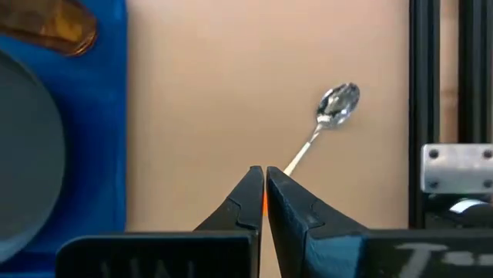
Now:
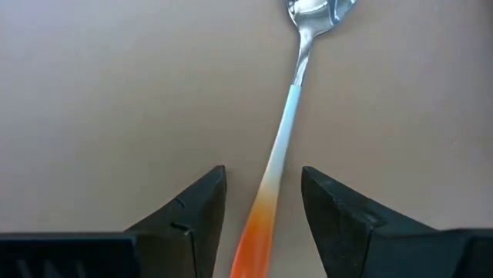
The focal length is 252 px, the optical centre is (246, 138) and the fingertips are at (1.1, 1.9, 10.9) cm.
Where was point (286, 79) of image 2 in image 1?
[306, 139]
